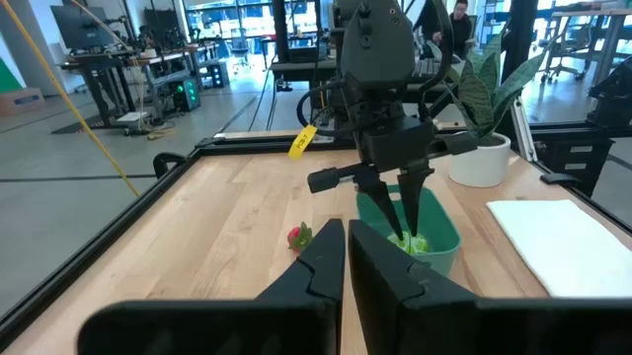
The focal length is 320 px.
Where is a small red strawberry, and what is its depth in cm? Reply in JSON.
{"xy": [299, 236], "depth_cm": 42.4}
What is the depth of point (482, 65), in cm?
48.6
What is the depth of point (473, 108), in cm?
51.7
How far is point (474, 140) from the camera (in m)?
0.331
